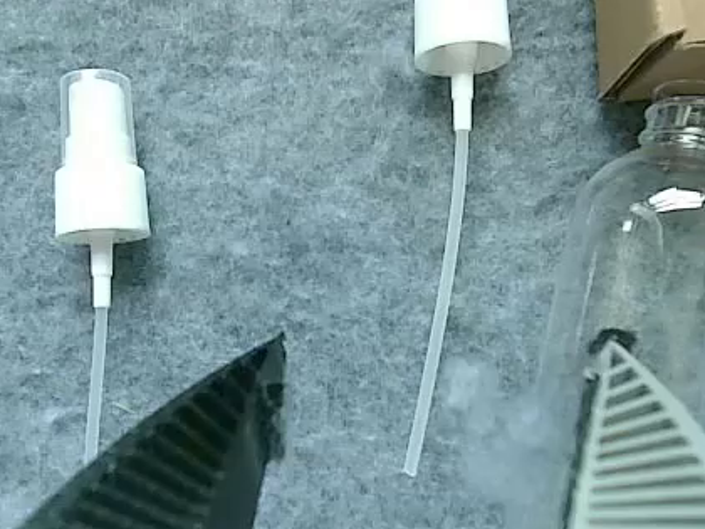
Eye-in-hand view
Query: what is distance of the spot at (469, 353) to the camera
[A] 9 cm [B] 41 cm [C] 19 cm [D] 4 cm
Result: C
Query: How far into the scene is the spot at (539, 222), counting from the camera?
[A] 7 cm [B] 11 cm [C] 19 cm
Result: C
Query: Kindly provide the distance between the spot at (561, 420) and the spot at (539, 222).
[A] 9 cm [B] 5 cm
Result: B
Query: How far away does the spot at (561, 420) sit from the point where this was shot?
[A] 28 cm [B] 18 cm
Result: B
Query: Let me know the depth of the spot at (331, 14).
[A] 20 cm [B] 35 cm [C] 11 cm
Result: A
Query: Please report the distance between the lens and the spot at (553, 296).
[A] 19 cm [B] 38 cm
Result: A
